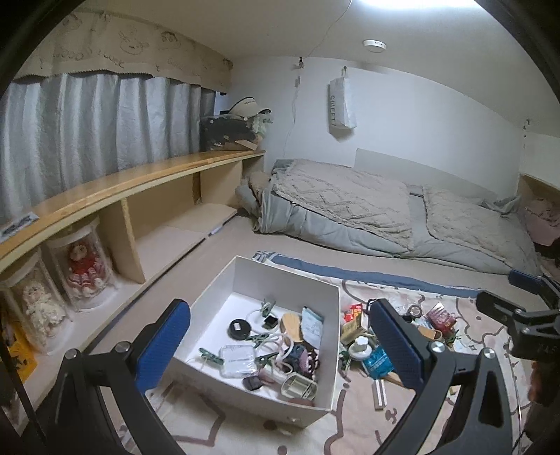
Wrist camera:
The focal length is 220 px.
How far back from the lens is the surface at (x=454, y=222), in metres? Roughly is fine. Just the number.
0.82
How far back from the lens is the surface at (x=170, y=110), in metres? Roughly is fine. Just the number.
0.80
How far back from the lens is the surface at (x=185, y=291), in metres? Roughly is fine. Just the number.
0.55
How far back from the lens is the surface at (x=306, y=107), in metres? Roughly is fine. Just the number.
1.10
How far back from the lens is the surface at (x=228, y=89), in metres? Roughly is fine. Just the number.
1.14
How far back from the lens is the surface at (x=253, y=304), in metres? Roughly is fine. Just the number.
0.54
